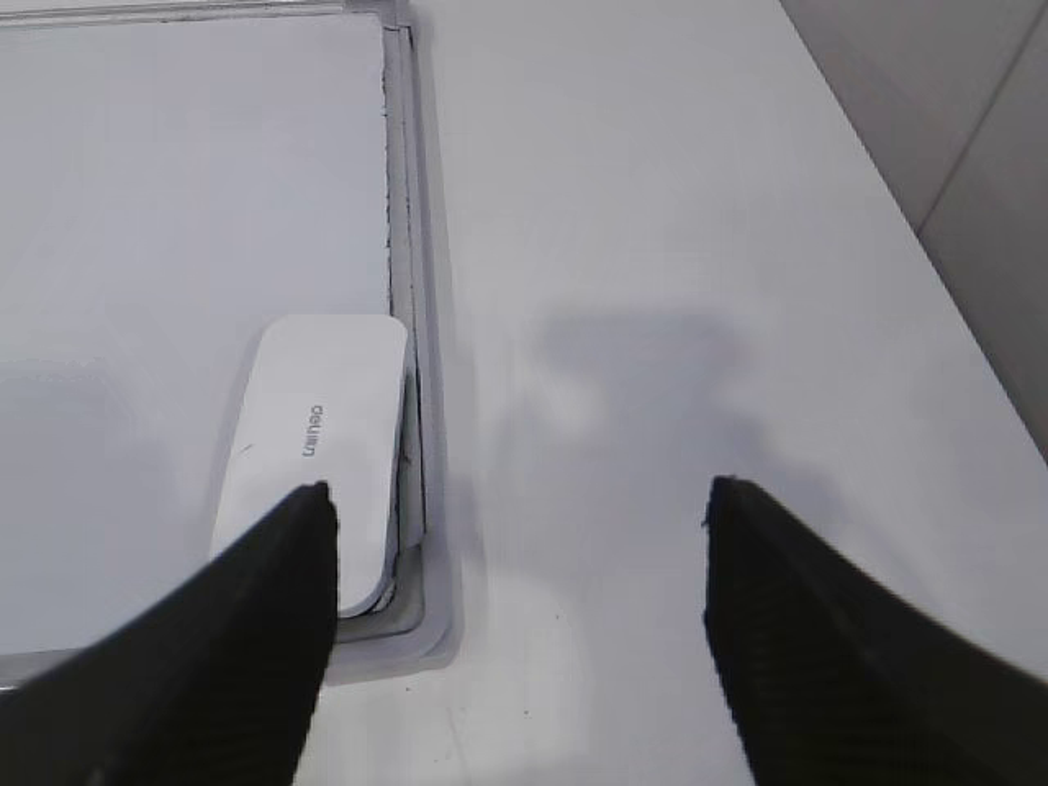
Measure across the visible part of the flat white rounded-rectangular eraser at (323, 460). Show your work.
Actual size: about 6.6 cm
Edge pixels: (232, 448), (397, 471)
Size in the image = sqrt((397 - 232)^2 + (471 - 448)^2) = 167 px
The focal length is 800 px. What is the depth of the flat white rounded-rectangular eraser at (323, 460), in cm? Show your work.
Depth = focal length * actual size / size in the image = 800 * 6.6 / 167 = 31.6 cm
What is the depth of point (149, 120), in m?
0.476
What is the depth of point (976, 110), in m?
0.441
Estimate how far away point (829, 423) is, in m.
0.371
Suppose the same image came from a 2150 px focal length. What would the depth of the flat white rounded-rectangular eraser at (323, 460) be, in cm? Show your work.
Depth = focal length * actual size / size in the image = 2150 * 6.6 / 167 = 85.0 cm
